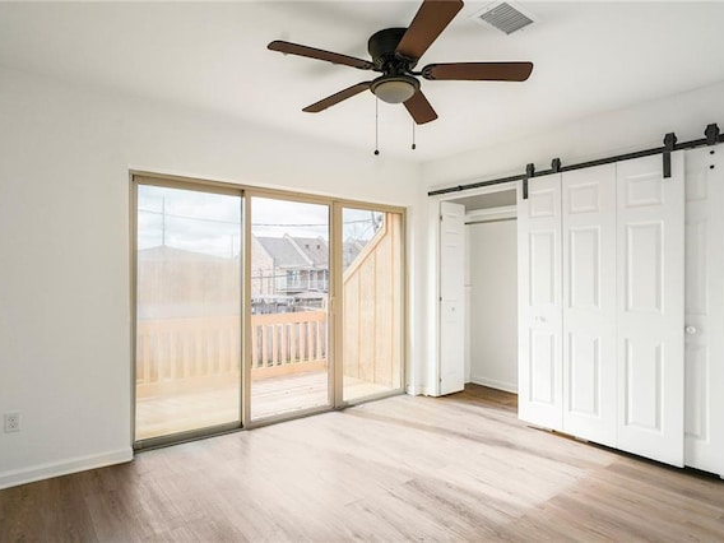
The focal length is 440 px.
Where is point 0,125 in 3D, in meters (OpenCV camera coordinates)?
(-2.26, -0.91, 2.69)

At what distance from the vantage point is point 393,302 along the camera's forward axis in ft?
16.4

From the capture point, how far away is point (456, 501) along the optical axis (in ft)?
8.53

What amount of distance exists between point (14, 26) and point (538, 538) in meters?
3.79

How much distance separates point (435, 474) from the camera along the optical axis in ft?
9.67

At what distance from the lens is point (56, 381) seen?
9.40ft

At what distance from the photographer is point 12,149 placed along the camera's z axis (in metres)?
2.73

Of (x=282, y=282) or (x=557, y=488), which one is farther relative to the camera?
(x=282, y=282)

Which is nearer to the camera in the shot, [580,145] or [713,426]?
[713,426]

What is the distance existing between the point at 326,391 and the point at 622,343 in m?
2.66

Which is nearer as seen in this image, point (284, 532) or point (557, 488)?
point (284, 532)

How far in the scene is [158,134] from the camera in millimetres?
3274

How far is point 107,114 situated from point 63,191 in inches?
25.1

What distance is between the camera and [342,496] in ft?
8.69

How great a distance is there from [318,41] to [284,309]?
244cm

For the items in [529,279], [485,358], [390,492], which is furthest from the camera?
[485,358]

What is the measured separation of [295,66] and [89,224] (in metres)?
1.78

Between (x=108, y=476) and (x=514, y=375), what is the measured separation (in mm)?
4127

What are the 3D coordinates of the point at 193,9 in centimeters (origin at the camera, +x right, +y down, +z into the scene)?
(-83, -129, 213)

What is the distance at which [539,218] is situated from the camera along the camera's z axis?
12.7 ft

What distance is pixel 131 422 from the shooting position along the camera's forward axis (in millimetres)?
3245

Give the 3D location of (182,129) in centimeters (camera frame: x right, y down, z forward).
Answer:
(-140, -111, 338)

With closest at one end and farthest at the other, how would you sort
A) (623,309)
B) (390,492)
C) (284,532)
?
(284,532) → (390,492) → (623,309)
